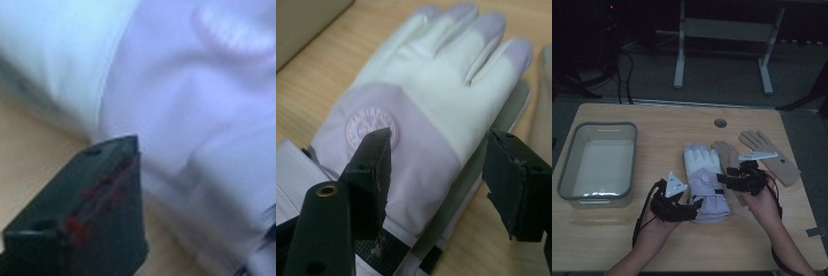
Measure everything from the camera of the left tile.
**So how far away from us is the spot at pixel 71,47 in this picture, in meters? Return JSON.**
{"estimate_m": 0.176}

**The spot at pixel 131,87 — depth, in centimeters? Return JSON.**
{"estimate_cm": 16.4}

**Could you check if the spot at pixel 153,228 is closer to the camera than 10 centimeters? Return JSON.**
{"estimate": false}

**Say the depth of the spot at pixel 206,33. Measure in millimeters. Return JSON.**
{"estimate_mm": 162}

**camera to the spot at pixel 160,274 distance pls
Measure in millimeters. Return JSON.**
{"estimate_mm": 190}

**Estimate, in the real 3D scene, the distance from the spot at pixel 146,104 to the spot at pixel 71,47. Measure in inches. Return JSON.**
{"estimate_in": 1.3}

